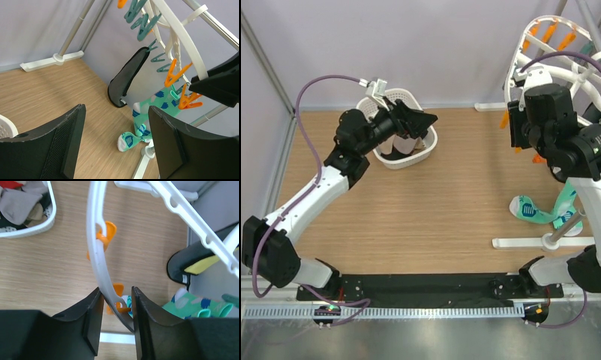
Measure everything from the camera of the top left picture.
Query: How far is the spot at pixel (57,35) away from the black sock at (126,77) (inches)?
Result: 14.0
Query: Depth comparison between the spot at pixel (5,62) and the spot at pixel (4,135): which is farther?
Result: spot at pixel (5,62)
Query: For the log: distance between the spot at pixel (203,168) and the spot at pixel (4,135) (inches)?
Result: 17.2
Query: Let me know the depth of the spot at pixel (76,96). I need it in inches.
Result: 25.2
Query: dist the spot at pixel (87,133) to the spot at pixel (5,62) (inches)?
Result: 15.8
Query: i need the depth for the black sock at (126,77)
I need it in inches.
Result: 26.1
